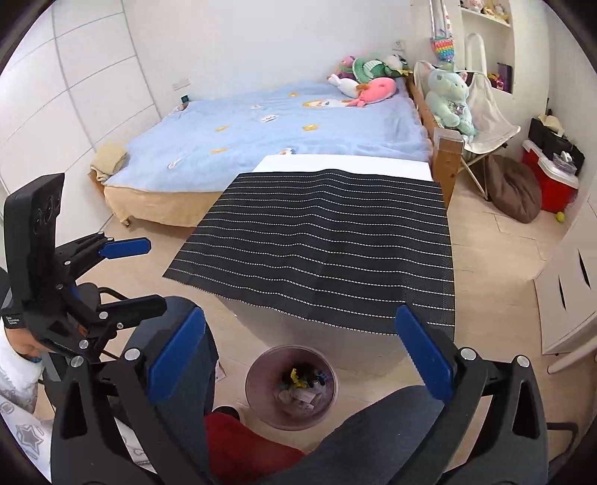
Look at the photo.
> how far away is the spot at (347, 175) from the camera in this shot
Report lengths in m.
0.425 m
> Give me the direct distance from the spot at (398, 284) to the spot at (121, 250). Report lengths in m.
0.317 m
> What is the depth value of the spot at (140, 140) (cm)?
123.4 cm
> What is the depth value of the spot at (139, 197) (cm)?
96.9 cm
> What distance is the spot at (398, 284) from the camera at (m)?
0.255 m
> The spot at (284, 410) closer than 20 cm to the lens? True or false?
false
